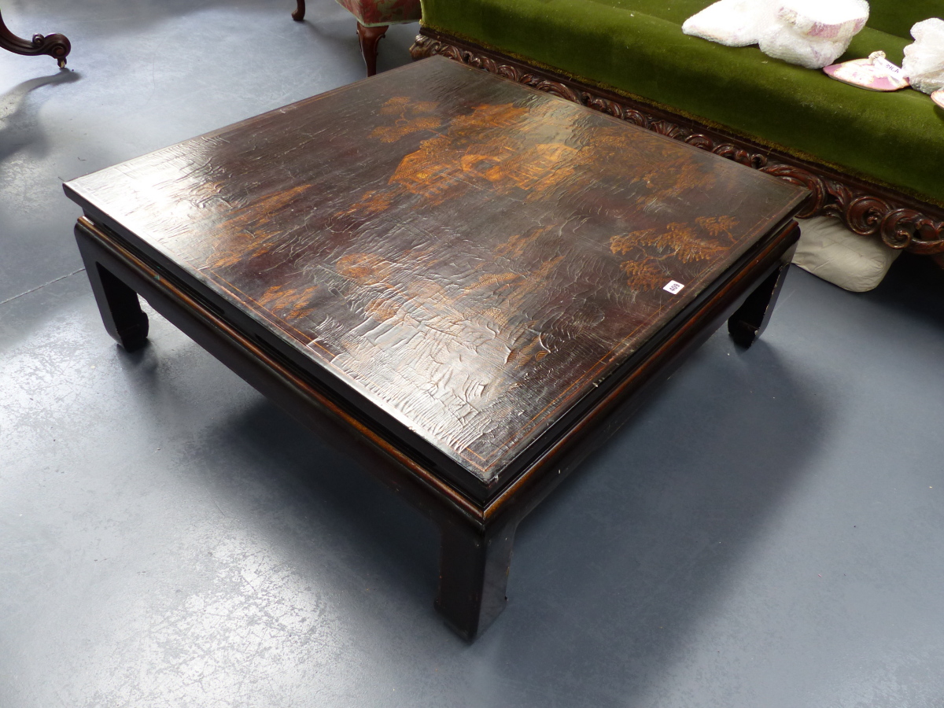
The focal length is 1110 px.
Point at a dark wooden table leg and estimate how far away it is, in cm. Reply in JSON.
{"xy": [115, 302], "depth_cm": 234.3}
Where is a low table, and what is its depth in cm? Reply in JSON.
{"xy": [444, 278], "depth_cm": 199.9}
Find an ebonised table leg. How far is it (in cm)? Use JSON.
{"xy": [473, 576], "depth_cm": 180.5}
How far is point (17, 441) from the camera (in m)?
2.222
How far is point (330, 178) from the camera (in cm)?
221.8
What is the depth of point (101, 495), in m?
2.132
